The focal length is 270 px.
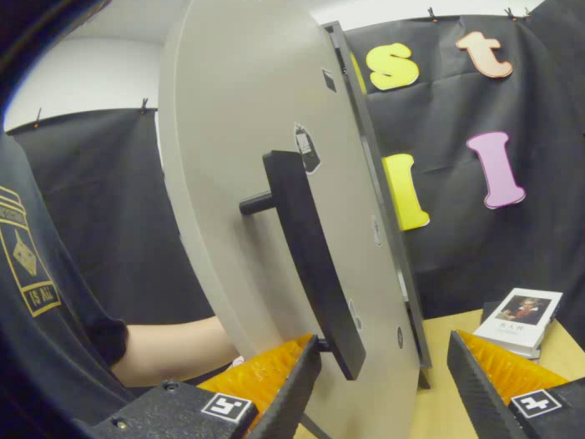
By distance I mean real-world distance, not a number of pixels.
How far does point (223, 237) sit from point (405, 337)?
0.403 m

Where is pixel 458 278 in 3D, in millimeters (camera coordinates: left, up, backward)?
(-587, -243, -807)

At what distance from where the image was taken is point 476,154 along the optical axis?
0.748 meters

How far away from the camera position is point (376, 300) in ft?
1.006

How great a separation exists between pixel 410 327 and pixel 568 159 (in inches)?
35.17

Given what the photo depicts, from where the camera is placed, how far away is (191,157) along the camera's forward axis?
123mm

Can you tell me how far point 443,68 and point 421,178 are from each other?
536 mm

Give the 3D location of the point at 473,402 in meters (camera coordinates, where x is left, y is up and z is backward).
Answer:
(-0.069, -0.091, -0.069)

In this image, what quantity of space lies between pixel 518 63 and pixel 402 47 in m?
0.486

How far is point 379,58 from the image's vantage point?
2.940ft

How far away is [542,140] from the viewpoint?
0.598 metres

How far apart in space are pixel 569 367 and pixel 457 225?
2.160 feet

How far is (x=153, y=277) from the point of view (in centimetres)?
68.1

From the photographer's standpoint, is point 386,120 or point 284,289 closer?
point 284,289

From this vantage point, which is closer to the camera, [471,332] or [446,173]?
[471,332]

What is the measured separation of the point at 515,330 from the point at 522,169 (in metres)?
0.638

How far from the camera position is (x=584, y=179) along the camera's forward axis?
1.674 ft

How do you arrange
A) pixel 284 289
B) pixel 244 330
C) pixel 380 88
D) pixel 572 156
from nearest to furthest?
1. pixel 244 330
2. pixel 284 289
3. pixel 572 156
4. pixel 380 88

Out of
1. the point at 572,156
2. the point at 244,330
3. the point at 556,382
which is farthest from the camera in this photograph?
the point at 572,156

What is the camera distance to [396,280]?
16.74 inches

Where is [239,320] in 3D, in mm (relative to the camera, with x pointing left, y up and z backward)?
(29, -55, -124)

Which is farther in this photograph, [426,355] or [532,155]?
[532,155]

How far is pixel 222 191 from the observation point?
0.452ft
